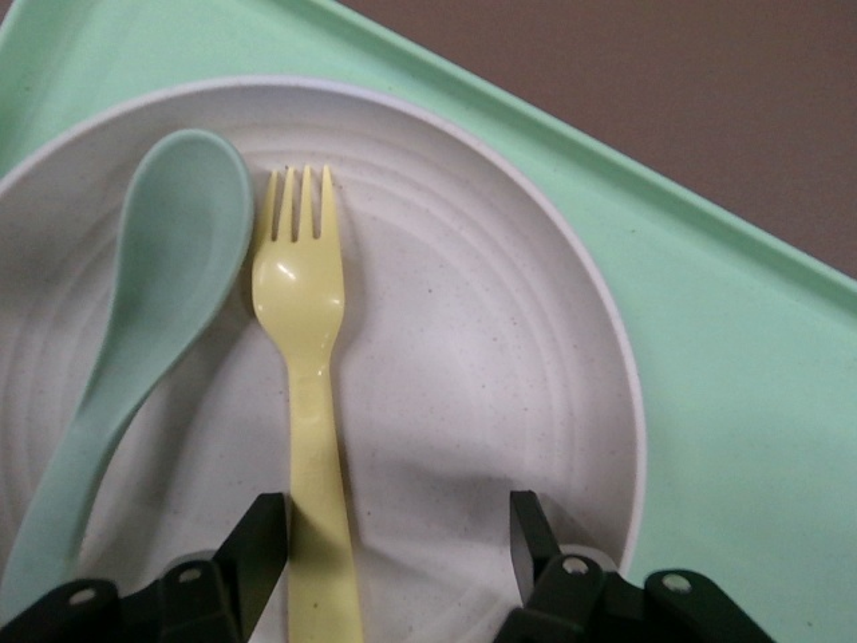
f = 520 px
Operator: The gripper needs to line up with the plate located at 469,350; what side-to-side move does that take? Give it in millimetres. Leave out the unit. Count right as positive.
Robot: 22
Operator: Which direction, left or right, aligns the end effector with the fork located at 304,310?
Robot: left
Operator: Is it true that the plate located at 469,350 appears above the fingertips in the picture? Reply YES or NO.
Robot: YES
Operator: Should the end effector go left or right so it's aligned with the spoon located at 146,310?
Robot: left
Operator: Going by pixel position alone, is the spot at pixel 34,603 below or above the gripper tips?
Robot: below
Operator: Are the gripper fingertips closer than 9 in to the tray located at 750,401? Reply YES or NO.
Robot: YES
